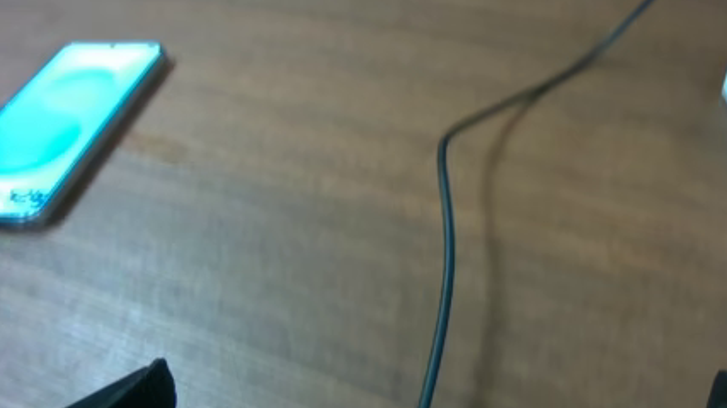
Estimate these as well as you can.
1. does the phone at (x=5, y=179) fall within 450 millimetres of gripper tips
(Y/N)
Y.
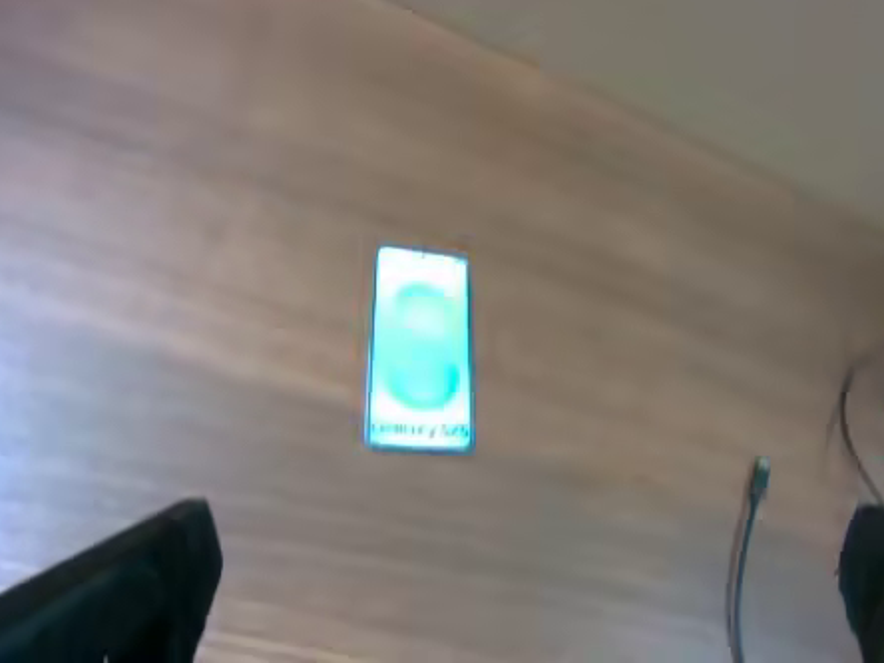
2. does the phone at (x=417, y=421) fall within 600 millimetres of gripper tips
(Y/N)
Y.
